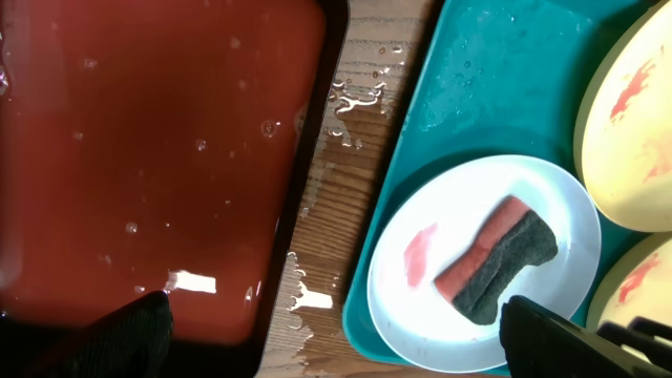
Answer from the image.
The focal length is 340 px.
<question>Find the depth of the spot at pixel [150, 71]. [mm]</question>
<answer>199 mm</answer>
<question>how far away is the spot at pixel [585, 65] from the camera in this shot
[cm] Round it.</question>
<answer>23 cm</answer>
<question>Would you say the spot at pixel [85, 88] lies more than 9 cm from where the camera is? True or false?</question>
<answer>true</answer>
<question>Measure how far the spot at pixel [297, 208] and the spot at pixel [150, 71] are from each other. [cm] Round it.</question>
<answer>12 cm</answer>
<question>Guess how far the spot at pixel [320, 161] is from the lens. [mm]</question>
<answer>233 mm</answer>
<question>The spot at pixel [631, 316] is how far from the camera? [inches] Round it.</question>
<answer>12 in</answer>
